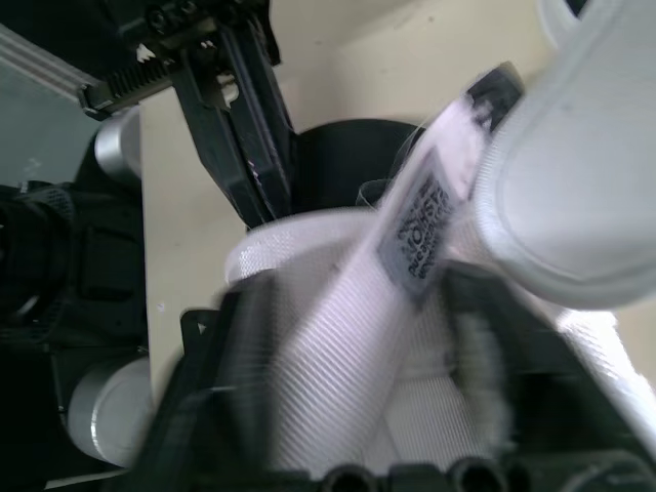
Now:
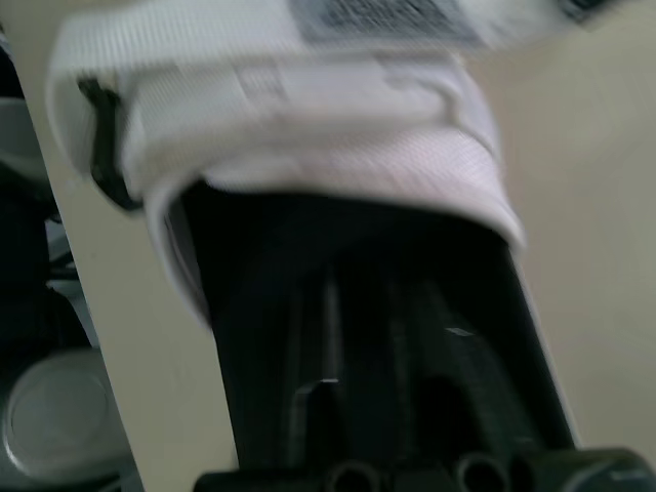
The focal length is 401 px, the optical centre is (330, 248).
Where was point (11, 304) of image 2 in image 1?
[112, 317]
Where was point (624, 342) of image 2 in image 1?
out of view
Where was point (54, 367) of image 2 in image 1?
[136, 376]
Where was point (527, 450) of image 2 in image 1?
on the gripper
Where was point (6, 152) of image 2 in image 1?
[131, 173]
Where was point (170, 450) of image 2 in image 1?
out of view
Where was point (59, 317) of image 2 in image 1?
hidden
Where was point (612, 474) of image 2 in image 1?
on the gripper
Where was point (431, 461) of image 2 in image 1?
on the gripper
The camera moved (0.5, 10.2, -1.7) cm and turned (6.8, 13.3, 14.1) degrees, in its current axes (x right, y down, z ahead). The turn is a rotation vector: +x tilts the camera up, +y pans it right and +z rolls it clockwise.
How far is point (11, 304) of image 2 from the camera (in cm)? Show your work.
In image 1: (112, 317)
Lens distortion: small
With the camera's turn undone = (112, 317) rotated by (-6.8, -13.3, -14.1) degrees = (-3, 460)
Parallax in y = 460 − 304 = 156 px
Pixels from centre = 460 − 248 = 212 px
Depth = (focal length × move down − pixels from centre × move ahead) / parallax = (401 × 10.2 − 212 × (-1.7)) / 156 = (4090.2 − (-360.4)) / 156 = 4450.6 / 156 = 28.5 cm
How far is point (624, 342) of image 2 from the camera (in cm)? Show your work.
In image 1: out of view, so can't triangulate
Depth ≈ 15.5 cm
